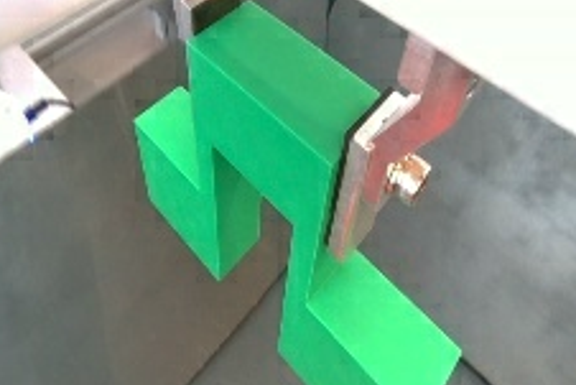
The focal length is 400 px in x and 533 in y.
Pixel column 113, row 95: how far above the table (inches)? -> 6 in.
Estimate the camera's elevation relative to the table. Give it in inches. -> 14 in.
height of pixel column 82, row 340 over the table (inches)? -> 3 in.
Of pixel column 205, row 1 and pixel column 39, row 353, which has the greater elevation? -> Pixel column 205, row 1.
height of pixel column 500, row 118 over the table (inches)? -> 6 in.
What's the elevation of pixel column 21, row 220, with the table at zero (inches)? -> 5 in.
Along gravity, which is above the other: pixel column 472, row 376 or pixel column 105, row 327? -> Pixel column 105, row 327.
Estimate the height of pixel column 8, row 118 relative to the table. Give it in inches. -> 3 in.
